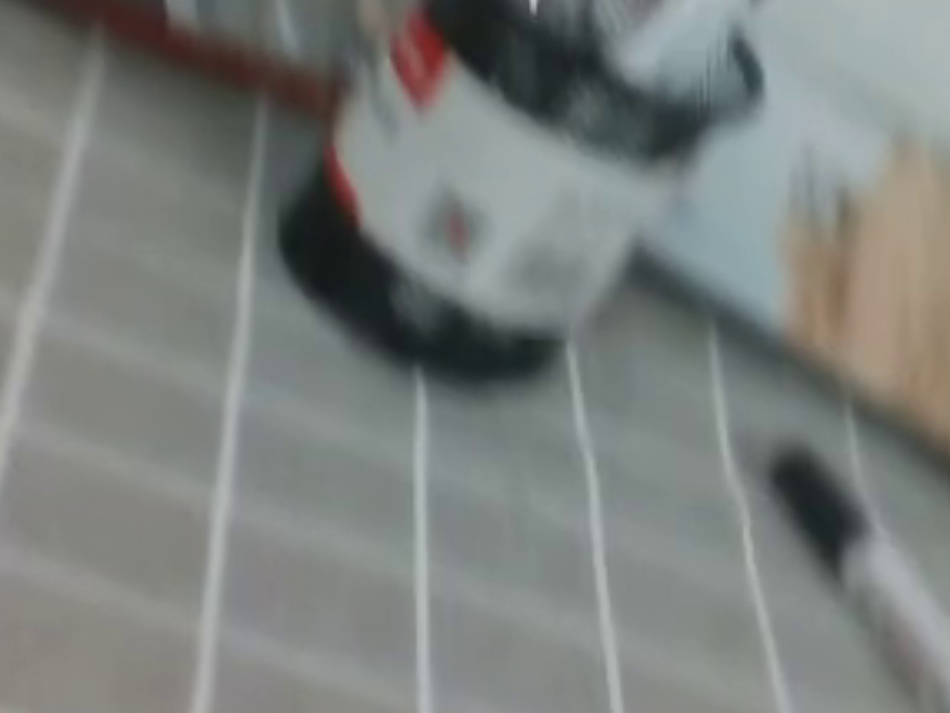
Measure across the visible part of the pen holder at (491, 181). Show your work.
Real size ≈ 7.9 cm
Edges: (364, 73), (634, 239)
Size in pixels = √((634 − 364)² + (239 − 73)²) = 317 px
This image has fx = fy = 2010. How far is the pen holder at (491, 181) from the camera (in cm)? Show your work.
Depth = focal length × real size / size in pixels = 2010 × 7.9 / 317 = 50.1 cm
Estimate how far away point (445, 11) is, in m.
0.480
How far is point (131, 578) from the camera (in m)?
0.400
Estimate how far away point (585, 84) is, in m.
0.467
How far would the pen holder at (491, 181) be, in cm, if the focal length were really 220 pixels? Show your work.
Depth = focal length × real size / size in pixels = 220 × 7.9 / 317 = 5.5 cm
